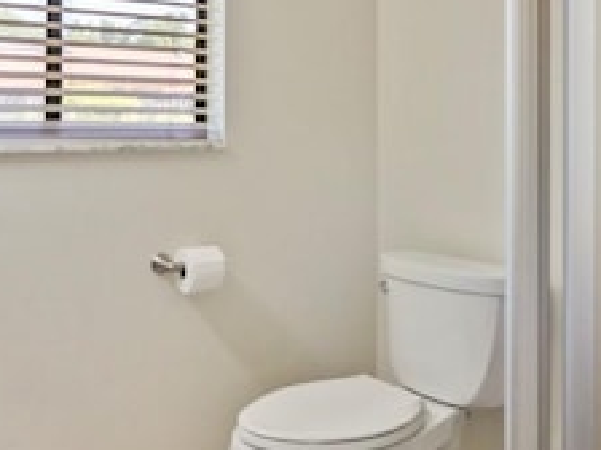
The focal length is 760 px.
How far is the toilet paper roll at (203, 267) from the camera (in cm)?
198.6
